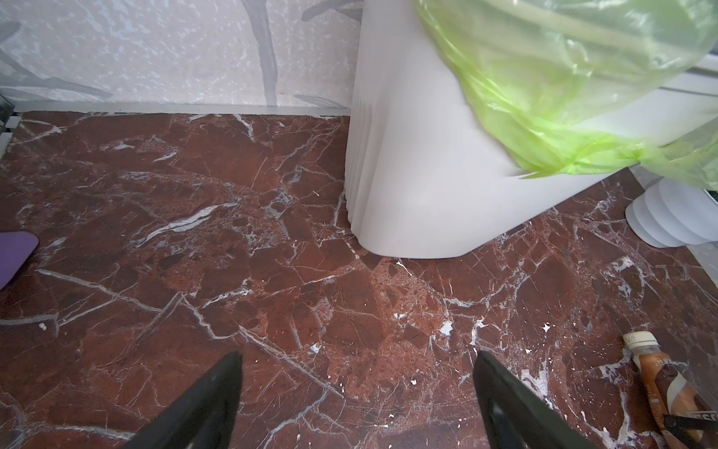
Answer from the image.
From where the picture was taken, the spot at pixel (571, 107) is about 4.4 inches away.
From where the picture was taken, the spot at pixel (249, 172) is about 15.1 inches away.
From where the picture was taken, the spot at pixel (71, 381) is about 9.7 inches away.
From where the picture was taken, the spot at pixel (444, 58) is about 4.5 inches away.
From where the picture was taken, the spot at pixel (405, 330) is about 12.8 inches away.
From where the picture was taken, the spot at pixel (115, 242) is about 12.1 inches away.
